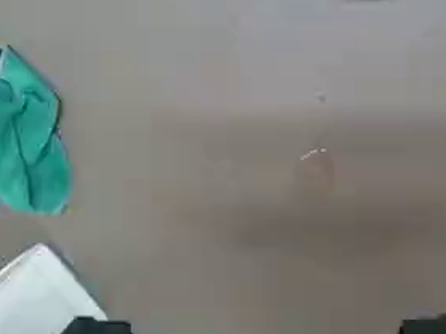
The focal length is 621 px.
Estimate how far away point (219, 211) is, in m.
0.61
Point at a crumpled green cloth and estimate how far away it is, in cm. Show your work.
Location: (14, 138)
Edge pixels: (2, 46), (28, 211)
Span in the image = sqrt((28 - 2)^2 + (211 - 46)^2) = 167 px
Real span ≈ 15.6 cm
Depth = focal length * real span / span in the image = 621 * 15.6 / 167 = 58.0 cm
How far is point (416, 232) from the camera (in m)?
0.61
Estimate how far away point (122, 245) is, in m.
0.62
